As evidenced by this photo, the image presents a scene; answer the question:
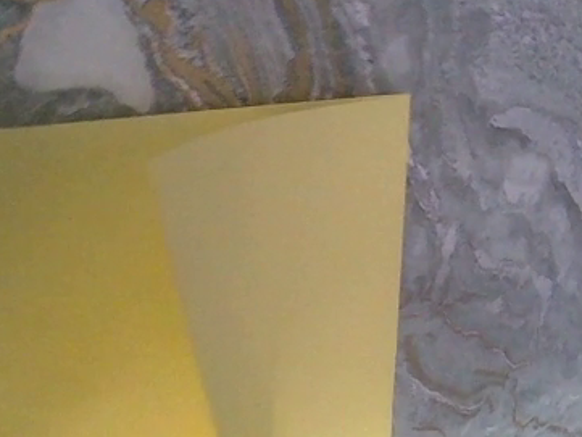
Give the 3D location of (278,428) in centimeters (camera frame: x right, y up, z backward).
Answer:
(-0.3, -4.5, -13.4)

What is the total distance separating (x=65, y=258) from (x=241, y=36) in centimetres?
4.8

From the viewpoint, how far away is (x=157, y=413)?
0.367ft

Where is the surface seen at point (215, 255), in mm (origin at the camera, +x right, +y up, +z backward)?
(-14, -7, -114)

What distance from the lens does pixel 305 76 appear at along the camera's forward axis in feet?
0.400

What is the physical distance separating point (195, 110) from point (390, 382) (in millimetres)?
90

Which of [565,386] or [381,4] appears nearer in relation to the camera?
[381,4]

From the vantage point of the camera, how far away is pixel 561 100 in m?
0.189

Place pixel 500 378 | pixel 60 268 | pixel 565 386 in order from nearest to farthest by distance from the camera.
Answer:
pixel 60 268 < pixel 500 378 < pixel 565 386

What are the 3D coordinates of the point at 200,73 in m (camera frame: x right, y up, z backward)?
(-0.015, 0.024, -0.107)

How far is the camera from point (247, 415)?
12.7cm

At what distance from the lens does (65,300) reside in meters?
0.096

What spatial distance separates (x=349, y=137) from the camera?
13.2 cm

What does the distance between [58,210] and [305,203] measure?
0.163ft

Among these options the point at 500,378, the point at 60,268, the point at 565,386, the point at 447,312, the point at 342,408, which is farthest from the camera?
the point at 565,386

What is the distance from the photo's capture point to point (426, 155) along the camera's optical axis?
151 mm

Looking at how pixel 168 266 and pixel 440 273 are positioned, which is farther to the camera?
pixel 440 273

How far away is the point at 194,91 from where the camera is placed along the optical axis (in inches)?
4.20

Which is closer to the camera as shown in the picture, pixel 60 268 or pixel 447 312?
pixel 60 268

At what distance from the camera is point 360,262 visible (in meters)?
0.141

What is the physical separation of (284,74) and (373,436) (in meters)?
0.094

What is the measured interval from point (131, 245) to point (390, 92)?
6.8 cm
